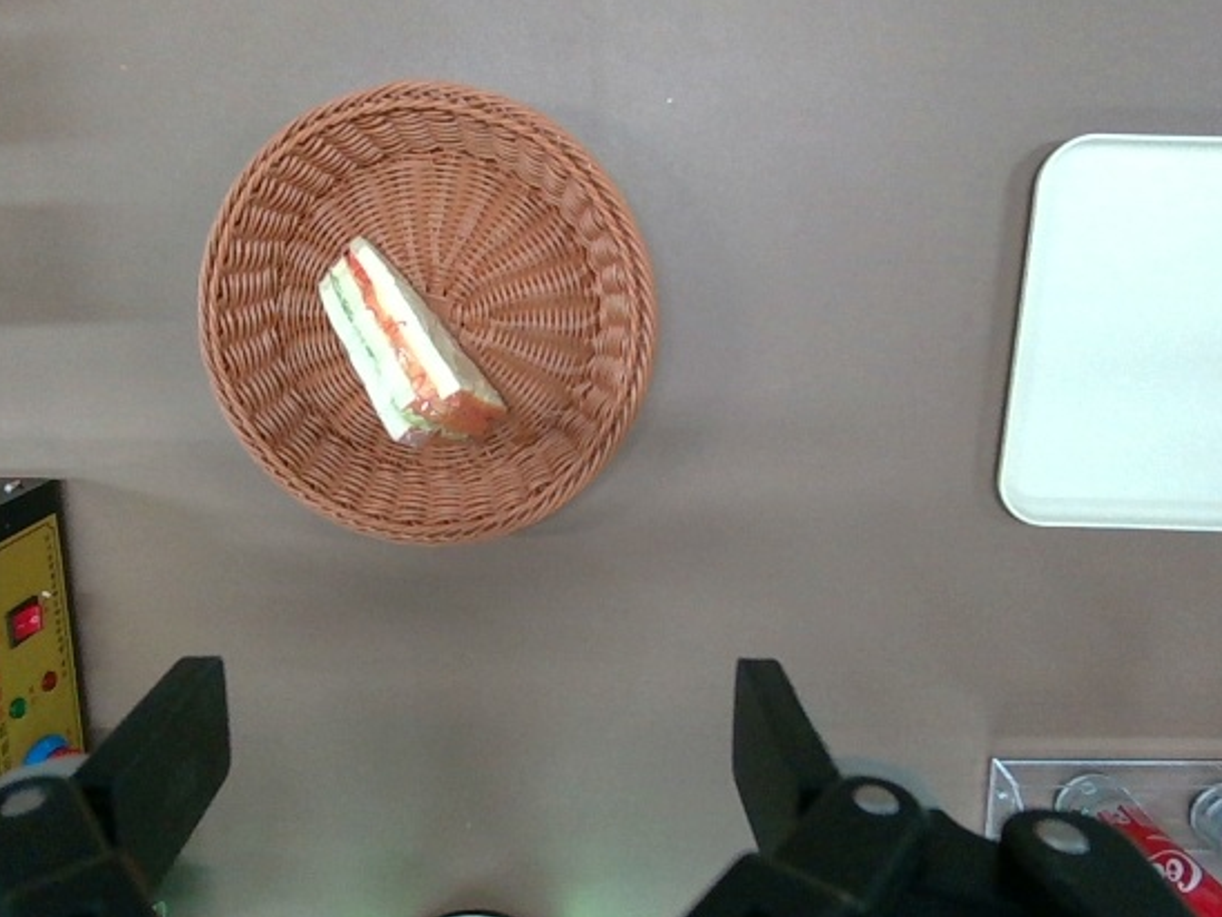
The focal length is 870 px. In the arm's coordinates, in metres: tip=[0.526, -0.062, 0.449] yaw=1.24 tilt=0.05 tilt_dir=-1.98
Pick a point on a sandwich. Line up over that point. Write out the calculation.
Sandwich: at (424, 384)
Going straight down, the gripper lands at: (563, 368)
Gap right in the picture ≈ -0.076 m
Gap up in the picture ≈ 0.005 m
Picture right, in the arm's axes = (cos(yaw), sin(yaw)) = (cos(1.24), sin(1.24)) = (0.325, 0.946)
Picture up, in the arm's axes = (-sin(yaw), cos(yaw)) = (-0.946, 0.325)
Move = gap right × picture right + gap up × picture up = -0.076 × (0.325, 0.946) + 0.005 × (-0.946, 0.325) = (-0.029, -0.070) m
Goal = tip + move = (0.526, -0.062) + (-0.029, -0.070) = (0.497, -0.132) m
Distance to move = √((-0.029)² + (-0.070)²) = 0.076 m
Lined up to begin with (within 0.02 m)? 0.076 ≥ 0.02, so no
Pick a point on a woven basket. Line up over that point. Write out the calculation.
Woven basket: at (498, 217)
Going straight down, the gripper lands at: (563, 368)
Gap right in the picture ≈ -0.042 m
Gap up in the picture ≈ 0.102 m
Picture right, in the arm's axes = (cos(yaw), sin(yaw)) = (cos(1.24), sin(1.24)) = (0.325, 0.946)
Picture up, in the arm's axes = (-sin(yaw), cos(yaw)) = (-0.946, 0.325)
Move = gap right × picture right + gap up × picture up = -0.042 × (0.325, 0.946) + 0.102 × (-0.946, 0.325) = (-0.110, -0.007) m
Goal = tip + move = (0.526, -0.062) + (-0.110, -0.007) = (0.416, -0.069) m
Distance to move = √((-0.110)² + (-0.007)²) = 0.110 m
Lined up to begin with (within 0.02 m)? 0.110 ≥ 0.02, so no
